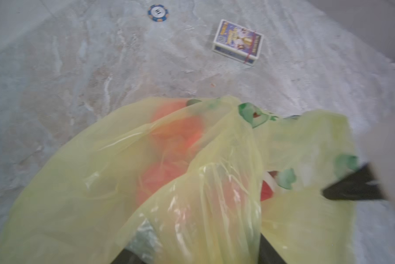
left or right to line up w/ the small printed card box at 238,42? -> right
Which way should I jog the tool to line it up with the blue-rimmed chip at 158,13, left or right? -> left
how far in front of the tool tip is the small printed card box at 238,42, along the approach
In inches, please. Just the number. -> 10.7
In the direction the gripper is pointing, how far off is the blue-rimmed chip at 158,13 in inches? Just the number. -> 11.7
